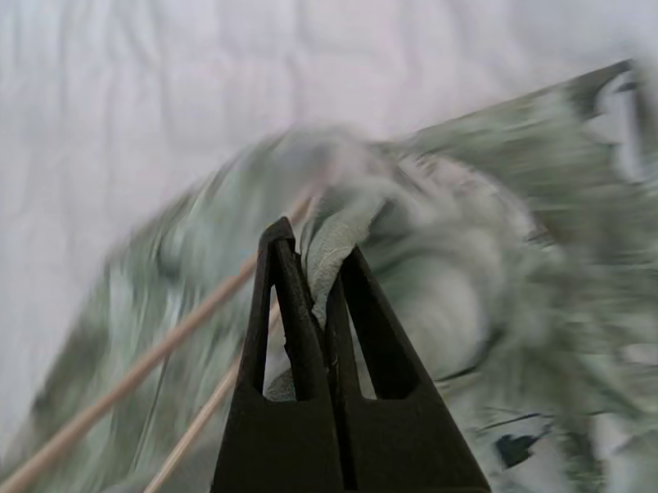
viewer distance to pixel 311,84 (inches) = 12.2
depth of pixel 493,93 (inches) = 9.9
pixel 13,185 or pixel 516,311 nearer camera = pixel 516,311
farther one between pixel 421,111 and pixel 274,127 = pixel 274,127
